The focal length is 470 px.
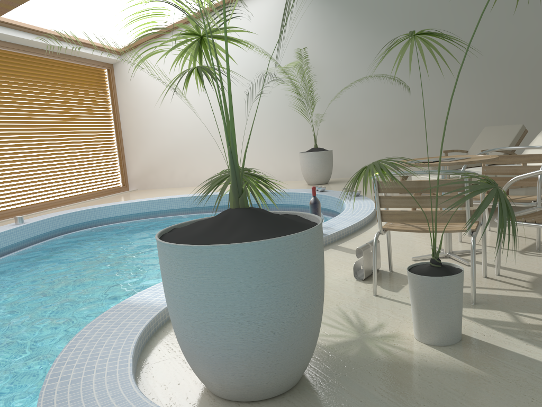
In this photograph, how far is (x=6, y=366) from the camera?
2857 mm

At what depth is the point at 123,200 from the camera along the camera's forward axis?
9.41 meters

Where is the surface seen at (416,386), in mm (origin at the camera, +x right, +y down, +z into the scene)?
(554, 695, 1785)

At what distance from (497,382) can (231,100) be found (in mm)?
1456

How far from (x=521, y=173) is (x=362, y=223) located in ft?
5.01

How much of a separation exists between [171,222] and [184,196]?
76cm

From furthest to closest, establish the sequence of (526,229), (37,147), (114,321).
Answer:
(37,147), (526,229), (114,321)

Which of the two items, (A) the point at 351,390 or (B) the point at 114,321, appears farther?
(B) the point at 114,321

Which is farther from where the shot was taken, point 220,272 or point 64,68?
point 64,68

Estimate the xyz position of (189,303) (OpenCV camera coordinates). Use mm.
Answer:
(-286, 349, 1642)

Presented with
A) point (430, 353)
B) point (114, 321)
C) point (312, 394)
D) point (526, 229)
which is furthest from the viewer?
point (526, 229)

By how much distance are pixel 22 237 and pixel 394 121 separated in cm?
702

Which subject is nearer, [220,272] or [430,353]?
[220,272]

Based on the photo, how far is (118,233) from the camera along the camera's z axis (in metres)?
7.10

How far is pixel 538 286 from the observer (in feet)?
8.91

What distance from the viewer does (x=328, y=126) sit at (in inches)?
391

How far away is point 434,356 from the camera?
2.00 metres

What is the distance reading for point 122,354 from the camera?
210cm

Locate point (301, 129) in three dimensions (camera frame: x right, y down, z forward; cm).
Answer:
(67, -160, 1009)

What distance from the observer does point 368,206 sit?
5554mm

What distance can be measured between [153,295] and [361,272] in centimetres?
138

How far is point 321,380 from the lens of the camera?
1.89 meters

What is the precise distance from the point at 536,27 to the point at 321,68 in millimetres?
4038
